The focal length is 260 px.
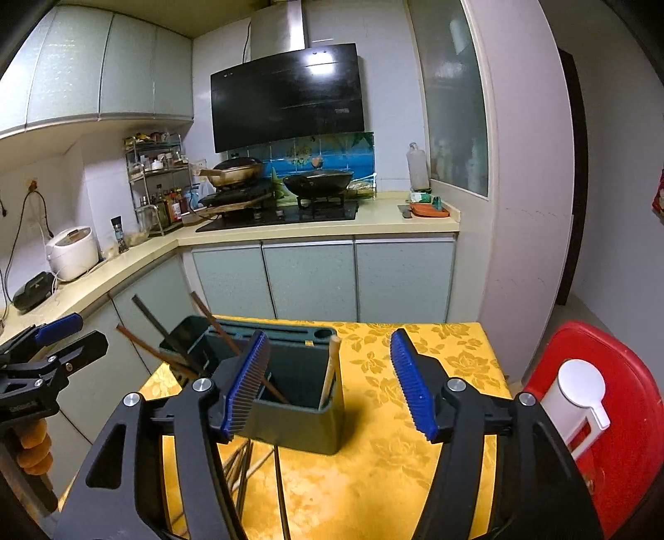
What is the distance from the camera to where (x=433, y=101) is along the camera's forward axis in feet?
3.153

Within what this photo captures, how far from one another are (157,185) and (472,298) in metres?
1.603

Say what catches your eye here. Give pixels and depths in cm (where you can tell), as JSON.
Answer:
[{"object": "light wooden chopstick", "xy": [330, 374]}, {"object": "red stool", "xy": [623, 374]}, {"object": "dark grey utensil holder", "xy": [299, 374], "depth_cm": 26.6}]

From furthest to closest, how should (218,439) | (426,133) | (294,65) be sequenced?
(426,133) → (294,65) → (218,439)

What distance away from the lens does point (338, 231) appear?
92.1 cm

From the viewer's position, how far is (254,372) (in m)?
0.095

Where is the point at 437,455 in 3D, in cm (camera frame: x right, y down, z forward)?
(14.0, 23.7, 24.7)

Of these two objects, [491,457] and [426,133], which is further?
[426,133]

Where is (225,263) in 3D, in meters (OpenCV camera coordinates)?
(-0.450, -0.041, 1.046)

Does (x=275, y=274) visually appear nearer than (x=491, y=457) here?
No

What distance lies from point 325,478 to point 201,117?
1.837m

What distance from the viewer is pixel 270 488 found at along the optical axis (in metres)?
0.226

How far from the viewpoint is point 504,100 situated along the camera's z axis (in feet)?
1.376

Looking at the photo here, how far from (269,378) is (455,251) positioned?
0.839 m

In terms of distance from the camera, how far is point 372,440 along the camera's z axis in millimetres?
288

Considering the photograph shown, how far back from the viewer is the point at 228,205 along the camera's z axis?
1.067m

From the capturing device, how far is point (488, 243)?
0.600m

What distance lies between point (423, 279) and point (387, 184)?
656mm
